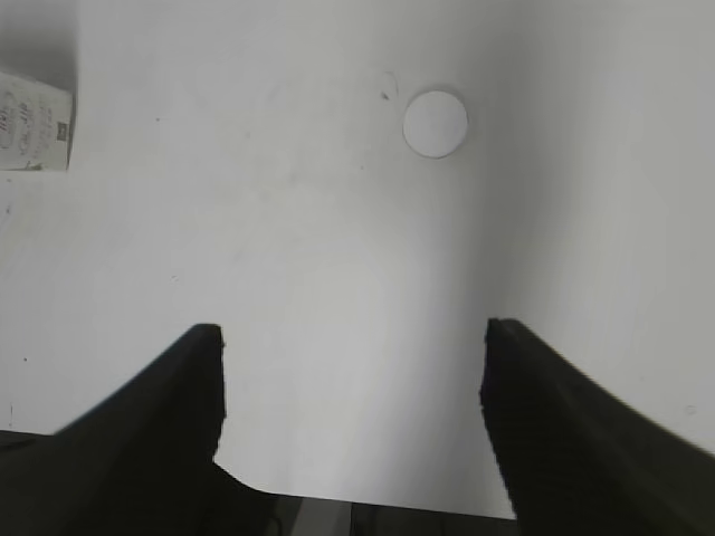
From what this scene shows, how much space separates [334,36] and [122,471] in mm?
316

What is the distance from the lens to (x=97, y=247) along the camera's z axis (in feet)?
1.24

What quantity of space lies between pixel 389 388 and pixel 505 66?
21.8 cm

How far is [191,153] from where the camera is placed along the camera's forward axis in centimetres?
36.4

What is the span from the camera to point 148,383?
3.57 inches

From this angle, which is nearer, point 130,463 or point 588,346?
point 130,463

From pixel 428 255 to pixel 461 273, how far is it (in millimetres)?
24

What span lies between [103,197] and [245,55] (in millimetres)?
136

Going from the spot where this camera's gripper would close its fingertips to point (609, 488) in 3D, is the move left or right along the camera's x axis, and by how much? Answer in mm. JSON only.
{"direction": "right", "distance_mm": 32}

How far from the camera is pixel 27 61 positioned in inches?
14.53

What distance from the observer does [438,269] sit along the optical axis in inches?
13.94

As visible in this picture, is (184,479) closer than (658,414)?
Yes

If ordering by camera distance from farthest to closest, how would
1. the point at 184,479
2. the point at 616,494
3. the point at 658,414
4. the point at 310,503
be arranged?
the point at 310,503 → the point at 658,414 → the point at 184,479 → the point at 616,494

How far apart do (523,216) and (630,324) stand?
3.73 inches

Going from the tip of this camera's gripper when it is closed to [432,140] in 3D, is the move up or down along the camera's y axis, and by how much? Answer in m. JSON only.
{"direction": "up", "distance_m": 0.093}

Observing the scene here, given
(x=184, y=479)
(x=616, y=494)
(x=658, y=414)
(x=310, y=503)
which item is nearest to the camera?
(x=616, y=494)

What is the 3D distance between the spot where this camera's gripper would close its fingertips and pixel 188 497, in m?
0.04

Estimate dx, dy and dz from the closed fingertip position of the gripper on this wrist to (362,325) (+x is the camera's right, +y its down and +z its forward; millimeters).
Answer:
(3, 26, 243)

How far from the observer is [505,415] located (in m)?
0.11

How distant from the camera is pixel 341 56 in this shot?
1.131 feet

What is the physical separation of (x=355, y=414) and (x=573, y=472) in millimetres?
306

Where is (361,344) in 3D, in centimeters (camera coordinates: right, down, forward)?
(0.1, 6.5, 36.5)

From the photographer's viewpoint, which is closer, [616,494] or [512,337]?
[616,494]

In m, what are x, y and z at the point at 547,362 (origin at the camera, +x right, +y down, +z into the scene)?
(0.033, 0.020, 0.097)

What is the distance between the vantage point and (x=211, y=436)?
0.11m

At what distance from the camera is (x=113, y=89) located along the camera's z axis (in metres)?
0.36

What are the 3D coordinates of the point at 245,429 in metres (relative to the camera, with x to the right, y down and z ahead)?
(-0.080, 0.126, 0.381)
